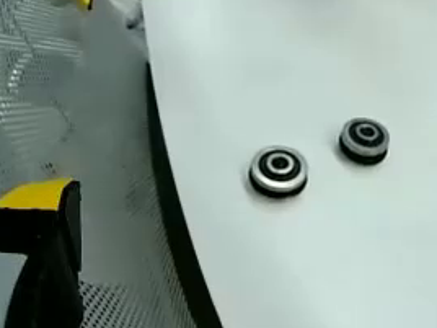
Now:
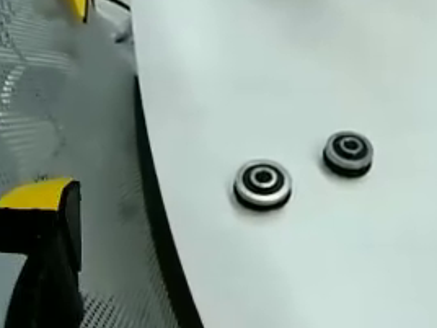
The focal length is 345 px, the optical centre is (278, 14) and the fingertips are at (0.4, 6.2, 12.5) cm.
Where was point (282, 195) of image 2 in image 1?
[298, 182]
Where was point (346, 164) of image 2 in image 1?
[362, 150]
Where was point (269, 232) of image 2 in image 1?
[285, 220]
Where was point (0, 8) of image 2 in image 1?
out of view
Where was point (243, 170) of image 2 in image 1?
[259, 156]
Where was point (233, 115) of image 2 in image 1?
[247, 100]
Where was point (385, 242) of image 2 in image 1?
[401, 231]
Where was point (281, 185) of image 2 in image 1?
[297, 171]
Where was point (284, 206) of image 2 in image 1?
[300, 193]
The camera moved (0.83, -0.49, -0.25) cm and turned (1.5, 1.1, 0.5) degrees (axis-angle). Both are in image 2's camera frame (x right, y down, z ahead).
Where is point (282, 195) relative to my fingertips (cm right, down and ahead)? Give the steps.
Match in image 1: (298, 182)
Lens distortion: too large to triangulate
Depth by eye ≈ 22.5 cm
Right of the camera ≈ 0.3 cm
Down from the camera ≈ 13.1 cm
From the fingertips = (right, down, depth) - fingertips = (0.3, 13.1, 22.5) - (0.4, 6.2, 12.5) = (-0.1, 6.9, 10.0) cm
If I closed now, would that point be between the fingertips? no
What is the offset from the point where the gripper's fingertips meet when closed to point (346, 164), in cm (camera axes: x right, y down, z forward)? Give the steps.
Match in image 1: (362, 150)
Lens distortion: too large to triangulate
Depth by eye ≈ 25.5 cm
Right of the camera ≈ 5.5 cm
Down from the camera ≈ 12.0 cm
From the fingertips = (right, down, depth) - fingertips = (5.5, 12.0, 25.5) - (0.4, 6.2, 12.5) = (5.1, 5.8, 13.0) cm
If I closed now, would that point be between the fingertips? no
